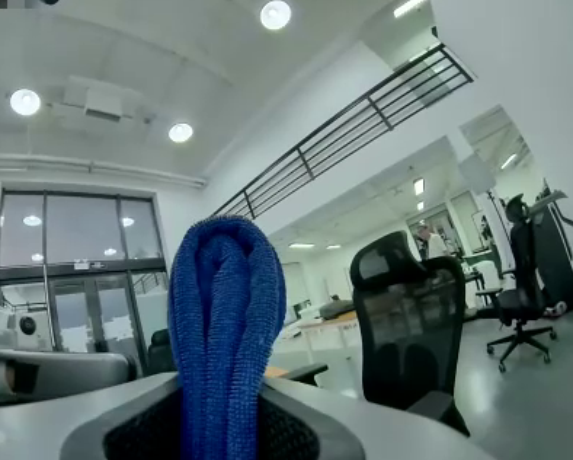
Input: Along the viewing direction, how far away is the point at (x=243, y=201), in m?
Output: 5.113 metres.
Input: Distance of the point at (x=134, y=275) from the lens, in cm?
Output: 392.7 centimetres.
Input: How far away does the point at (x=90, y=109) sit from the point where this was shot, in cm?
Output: 252.8 centimetres.
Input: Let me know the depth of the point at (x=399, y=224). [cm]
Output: 775.7 centimetres.
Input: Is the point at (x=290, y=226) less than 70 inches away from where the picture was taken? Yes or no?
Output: No.
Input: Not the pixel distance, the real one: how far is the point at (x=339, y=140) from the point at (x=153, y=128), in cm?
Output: 387.4 centimetres.
